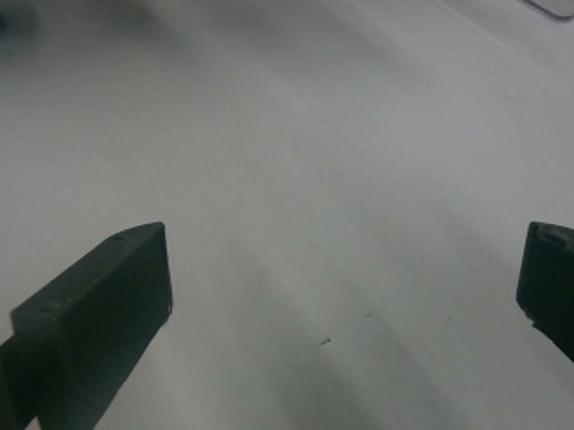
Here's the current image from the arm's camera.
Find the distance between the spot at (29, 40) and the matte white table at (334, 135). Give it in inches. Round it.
7 inches
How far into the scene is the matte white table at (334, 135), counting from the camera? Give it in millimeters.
183 millimeters
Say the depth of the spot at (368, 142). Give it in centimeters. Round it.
18 centimeters
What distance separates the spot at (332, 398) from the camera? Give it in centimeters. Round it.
13 centimeters
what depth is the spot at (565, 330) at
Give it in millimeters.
76 millimeters
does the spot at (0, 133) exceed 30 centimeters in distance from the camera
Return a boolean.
false
